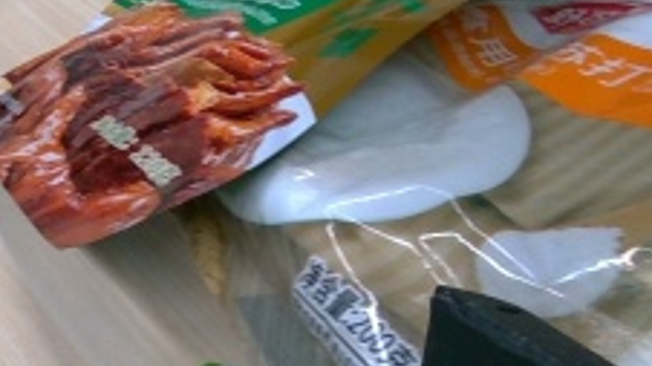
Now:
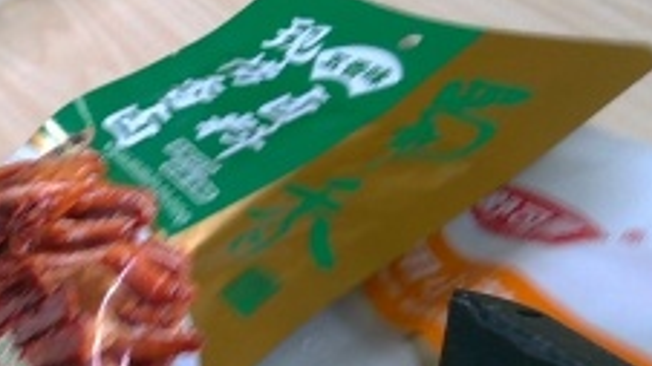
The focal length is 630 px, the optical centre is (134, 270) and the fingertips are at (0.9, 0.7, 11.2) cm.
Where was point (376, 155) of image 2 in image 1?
out of view
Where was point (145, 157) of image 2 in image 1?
out of view
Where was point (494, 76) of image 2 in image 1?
out of view
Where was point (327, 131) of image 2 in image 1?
out of view
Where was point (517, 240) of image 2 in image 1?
[591, 27]
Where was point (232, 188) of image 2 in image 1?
[313, 0]
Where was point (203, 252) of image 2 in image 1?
[293, 40]
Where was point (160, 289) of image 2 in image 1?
[255, 66]
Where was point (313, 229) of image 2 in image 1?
[400, 4]
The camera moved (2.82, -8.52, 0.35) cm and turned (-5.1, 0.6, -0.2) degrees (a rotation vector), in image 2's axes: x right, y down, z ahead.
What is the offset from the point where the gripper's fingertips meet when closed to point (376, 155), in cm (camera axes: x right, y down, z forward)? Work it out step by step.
Match in image 1: out of view, so can't triangulate
Depth by eye ~ 19.2 cm
Right of the camera = (x - centre x) * depth / focal length = (376 - 134) * 19.2 / 630 = 7.4 cm
Down from the camera = (y - centre y) * depth / focal length = (155 - 270) * 19.2 / 630 = -3.5 cm
From the fingertips = (right, down, depth) - fingertips = (7.4, -3.5, 19.2) - (0.9, 0.7, 11.2) = (6.5, -4.2, 8.0) cm
Between the fingers? no
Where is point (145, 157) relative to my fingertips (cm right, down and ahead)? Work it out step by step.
Match in image 1: out of view, so can't triangulate
Depth by eye ~ 22.8 cm
Right of the camera = (x - centre x) * depth / focal length = (145 - 134) * 22.8 / 630 = 0.4 cm
Down from the camera = (y - centre y) * depth / focal length = (157 - 270) * 22.8 / 630 = -4.1 cm
From the fingertips = (right, down, depth) - fingertips = (0.4, -4.1, 22.8) - (0.9, 0.7, 11.2) = (-0.5, -4.8, 11.6) cm
Between the fingers? no
